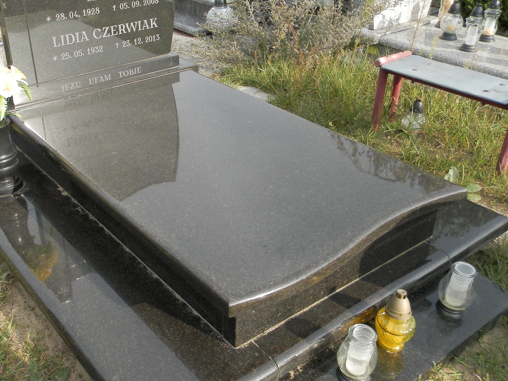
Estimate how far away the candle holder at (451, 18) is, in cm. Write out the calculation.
Edge pixels: (458, 2), (441, 39)
Real span ≈ 26.6 cm
Span in pixels = √((458 − 441)² + (39 − 2)²) = 41 px
Focal length ≈ 560 px
Distance = focal length × real span / span in pixels = 560 × 26.6 / 41 = 363.3 cm
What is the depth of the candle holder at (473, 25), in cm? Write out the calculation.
Edge pixels: (479, 3), (467, 52)
Real span ≈ 30.3 cm
Span in pixels = √((479 − 467)² + (52 − 3)²) = 50 px
Distance = focal length × real span / span in pixels = 560 × 30.3 / 50 = 339.4 cm
